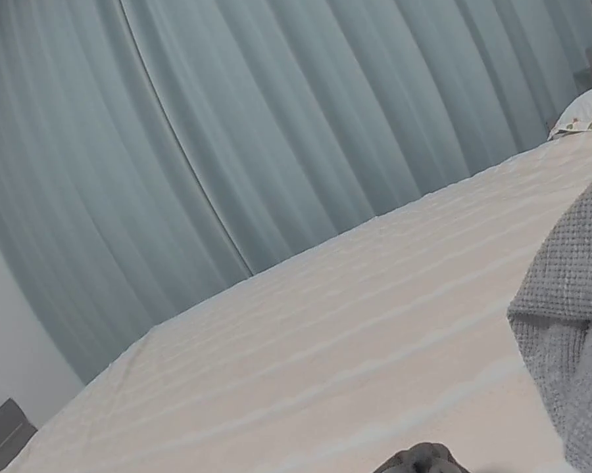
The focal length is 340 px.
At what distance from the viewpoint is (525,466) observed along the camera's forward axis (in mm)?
95

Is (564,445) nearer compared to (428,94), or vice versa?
(564,445)

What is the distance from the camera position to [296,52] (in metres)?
1.239

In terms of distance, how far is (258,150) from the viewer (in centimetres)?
137.4

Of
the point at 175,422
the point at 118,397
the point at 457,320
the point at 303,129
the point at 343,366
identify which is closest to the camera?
the point at 457,320

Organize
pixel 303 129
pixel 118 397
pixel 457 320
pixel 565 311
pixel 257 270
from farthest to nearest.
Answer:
pixel 257 270, pixel 303 129, pixel 118 397, pixel 457 320, pixel 565 311

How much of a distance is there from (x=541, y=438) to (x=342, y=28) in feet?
4.458

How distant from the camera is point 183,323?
1.000 meters

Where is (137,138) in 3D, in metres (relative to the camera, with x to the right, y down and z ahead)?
(-0.712, -0.433, 1.532)

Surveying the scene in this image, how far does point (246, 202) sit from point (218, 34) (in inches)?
26.74

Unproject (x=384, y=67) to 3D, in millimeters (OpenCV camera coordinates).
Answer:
(282, -612, 1155)

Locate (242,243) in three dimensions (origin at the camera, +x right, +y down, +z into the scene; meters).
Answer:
(-0.227, 0.027, 1.492)

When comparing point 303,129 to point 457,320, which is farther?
point 303,129

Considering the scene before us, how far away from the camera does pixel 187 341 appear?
28.60 inches

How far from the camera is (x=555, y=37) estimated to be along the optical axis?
95.8 cm

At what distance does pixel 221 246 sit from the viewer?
152.2cm

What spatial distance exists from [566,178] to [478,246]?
0.226 meters

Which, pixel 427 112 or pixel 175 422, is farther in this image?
pixel 427 112

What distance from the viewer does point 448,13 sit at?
1.040m

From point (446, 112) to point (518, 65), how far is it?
0.337 meters

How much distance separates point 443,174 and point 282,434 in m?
1.156

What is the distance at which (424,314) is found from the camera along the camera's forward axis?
0.898 ft

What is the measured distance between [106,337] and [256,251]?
1.178m
